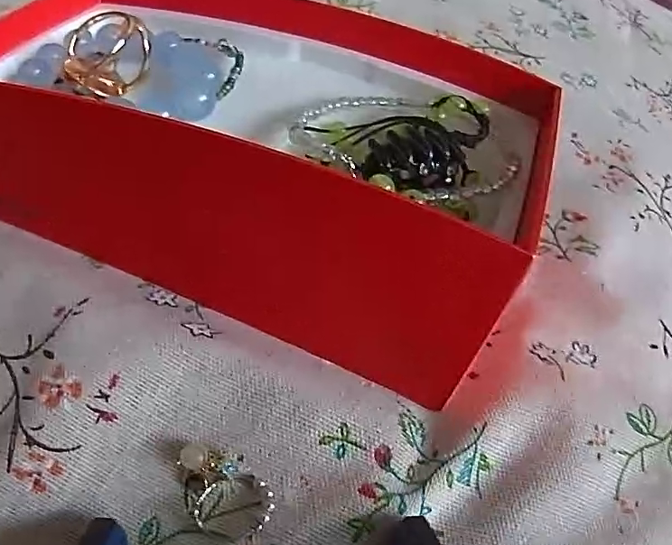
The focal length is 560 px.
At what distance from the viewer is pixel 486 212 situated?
0.129m

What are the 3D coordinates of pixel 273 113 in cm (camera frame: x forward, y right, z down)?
(15.9, -1.7, -4.8)

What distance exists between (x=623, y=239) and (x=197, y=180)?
15.9cm

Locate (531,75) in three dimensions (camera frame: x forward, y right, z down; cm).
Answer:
(16.0, 6.2, -6.4)

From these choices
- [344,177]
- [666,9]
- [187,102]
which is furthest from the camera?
[666,9]

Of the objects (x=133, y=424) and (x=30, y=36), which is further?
(x=30, y=36)

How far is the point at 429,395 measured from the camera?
0.433 ft

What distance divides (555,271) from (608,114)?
0.137 meters

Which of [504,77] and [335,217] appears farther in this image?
[504,77]

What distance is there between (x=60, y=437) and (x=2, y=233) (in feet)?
0.267

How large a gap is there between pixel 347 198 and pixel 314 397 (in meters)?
0.050

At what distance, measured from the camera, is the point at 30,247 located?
0.152 metres

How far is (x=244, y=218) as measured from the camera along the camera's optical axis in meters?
0.120

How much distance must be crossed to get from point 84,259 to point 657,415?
0.172 metres

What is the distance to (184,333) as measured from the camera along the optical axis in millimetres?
135

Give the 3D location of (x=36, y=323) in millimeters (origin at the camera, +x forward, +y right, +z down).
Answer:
(132, -79, 11)

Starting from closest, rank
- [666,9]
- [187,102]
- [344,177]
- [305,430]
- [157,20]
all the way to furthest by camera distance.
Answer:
[344,177]
[305,430]
[187,102]
[157,20]
[666,9]

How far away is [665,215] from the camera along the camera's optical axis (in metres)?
0.211

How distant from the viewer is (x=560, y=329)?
0.524 feet

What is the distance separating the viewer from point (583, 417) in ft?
0.436

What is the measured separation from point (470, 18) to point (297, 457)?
0.917 ft

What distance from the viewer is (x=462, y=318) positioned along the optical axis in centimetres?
11.4

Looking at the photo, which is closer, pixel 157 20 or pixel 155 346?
pixel 155 346
